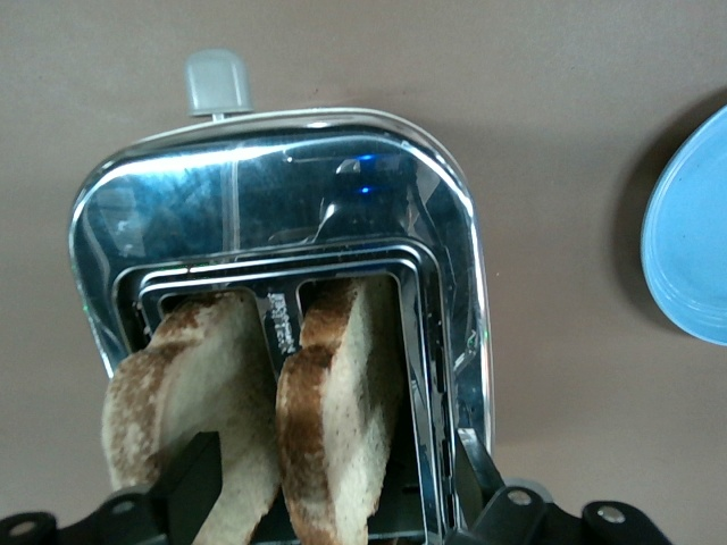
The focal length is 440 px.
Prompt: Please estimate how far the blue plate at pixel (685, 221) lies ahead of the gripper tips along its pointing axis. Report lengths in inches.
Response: 6.4 in.

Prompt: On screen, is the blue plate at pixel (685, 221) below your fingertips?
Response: No.

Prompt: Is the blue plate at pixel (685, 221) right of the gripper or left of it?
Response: Right.

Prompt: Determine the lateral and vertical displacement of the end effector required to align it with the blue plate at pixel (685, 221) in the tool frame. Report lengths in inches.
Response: Right: 9.5 in / up: 3.5 in.

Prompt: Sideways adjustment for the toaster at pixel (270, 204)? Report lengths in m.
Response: Left: 0.021 m.

